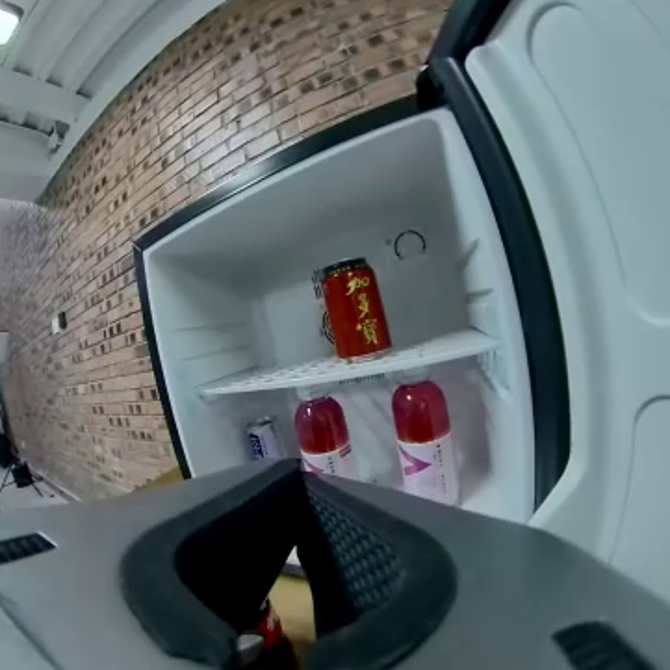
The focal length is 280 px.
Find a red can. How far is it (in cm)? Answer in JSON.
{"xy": [349, 281], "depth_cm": 30.1}
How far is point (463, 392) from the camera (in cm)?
35.0
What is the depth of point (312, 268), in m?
0.453
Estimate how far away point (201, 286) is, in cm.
40.5
